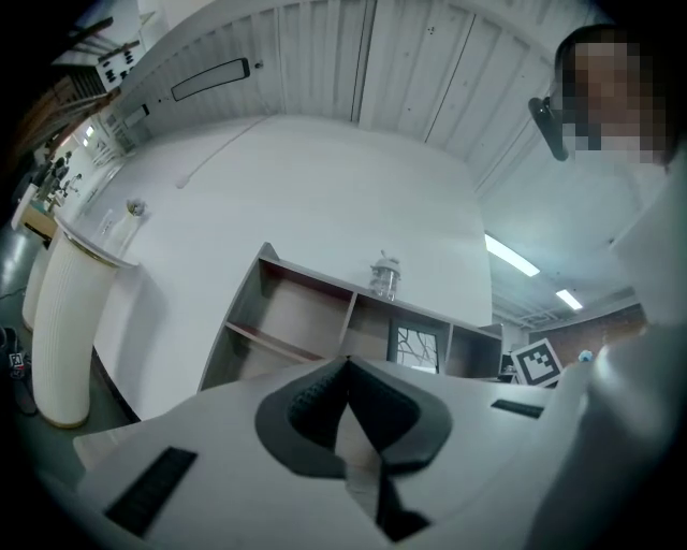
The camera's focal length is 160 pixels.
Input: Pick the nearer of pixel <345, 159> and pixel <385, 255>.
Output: pixel <385, 255>
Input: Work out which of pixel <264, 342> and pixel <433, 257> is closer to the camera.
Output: pixel <264, 342>
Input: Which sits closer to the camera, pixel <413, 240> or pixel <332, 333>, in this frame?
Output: pixel <332, 333>
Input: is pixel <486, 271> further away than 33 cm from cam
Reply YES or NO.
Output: YES
